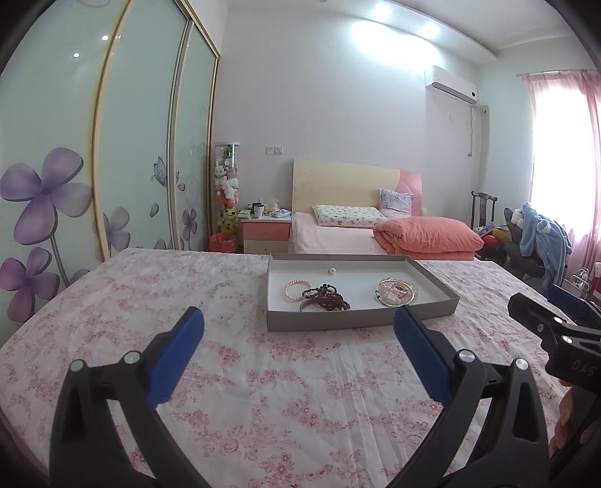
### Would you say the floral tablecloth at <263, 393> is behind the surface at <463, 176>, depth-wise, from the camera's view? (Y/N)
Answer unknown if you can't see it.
N.

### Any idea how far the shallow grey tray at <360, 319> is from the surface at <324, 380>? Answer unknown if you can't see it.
A string stretched from the shallow grey tray at <360, 319> to the surface at <324, 380> would measure 110 millimeters.

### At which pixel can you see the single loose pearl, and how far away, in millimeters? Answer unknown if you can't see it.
<331, 271>, 475 millimeters

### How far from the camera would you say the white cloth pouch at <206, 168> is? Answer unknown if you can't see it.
unknown

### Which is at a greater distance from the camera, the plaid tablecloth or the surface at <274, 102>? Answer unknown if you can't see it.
unknown

